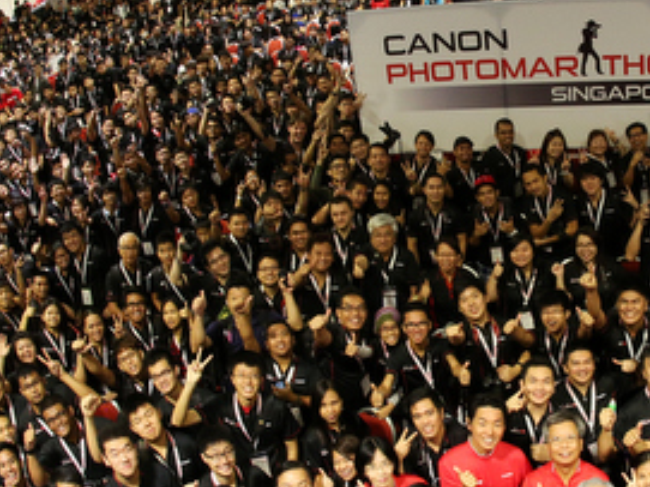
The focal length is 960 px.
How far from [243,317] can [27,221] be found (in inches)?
146

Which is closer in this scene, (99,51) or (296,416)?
(296,416)

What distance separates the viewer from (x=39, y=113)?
13.6 m

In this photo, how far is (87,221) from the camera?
8410 millimetres

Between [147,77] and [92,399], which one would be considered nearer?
[92,399]

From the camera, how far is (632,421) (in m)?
4.44

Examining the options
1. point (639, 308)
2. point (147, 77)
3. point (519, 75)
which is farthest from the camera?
point (147, 77)

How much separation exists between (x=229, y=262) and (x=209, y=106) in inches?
141

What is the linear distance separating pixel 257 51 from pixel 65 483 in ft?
38.0

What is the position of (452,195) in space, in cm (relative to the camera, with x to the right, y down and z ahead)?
(101, -38, 759)

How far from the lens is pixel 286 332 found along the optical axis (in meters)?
5.39

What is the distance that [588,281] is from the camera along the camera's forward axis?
538 centimetres

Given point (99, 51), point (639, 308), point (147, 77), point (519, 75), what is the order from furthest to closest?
point (99, 51), point (147, 77), point (519, 75), point (639, 308)

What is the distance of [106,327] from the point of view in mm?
6924

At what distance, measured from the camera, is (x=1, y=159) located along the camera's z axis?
40.3ft

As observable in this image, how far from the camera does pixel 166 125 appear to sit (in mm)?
10704

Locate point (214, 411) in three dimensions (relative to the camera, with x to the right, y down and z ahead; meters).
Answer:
(-0.56, 0.90, 5.40)

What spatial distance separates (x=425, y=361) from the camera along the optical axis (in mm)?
5330

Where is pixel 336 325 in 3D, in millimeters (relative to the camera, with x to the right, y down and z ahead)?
(89, 486, 5855)

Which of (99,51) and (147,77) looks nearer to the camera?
(147,77)

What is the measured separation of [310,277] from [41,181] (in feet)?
16.5

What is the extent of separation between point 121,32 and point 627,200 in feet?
47.0

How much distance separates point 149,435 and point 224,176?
4278 millimetres
